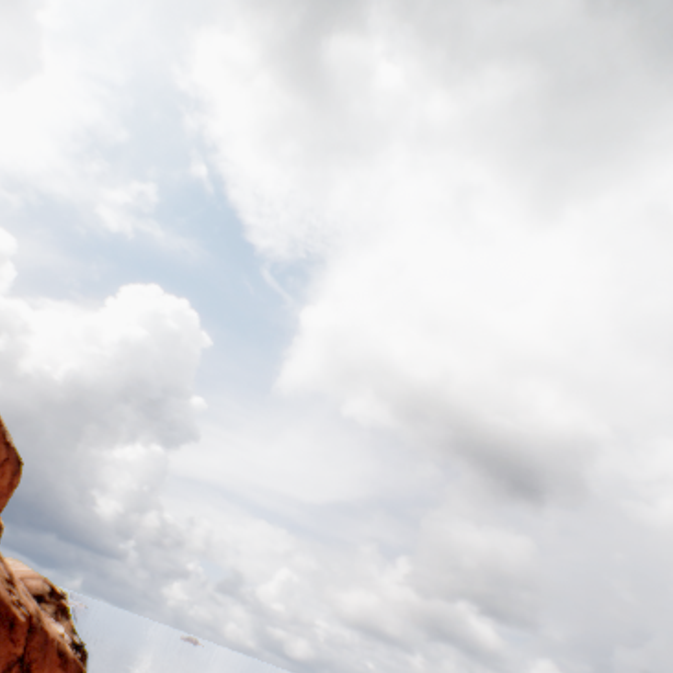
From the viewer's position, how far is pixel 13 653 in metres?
15.2

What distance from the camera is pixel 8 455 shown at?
32.0 m

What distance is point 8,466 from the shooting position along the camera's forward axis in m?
32.1

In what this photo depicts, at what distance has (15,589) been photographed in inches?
692

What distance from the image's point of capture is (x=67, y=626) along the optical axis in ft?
104

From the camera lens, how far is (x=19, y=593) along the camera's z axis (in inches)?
700
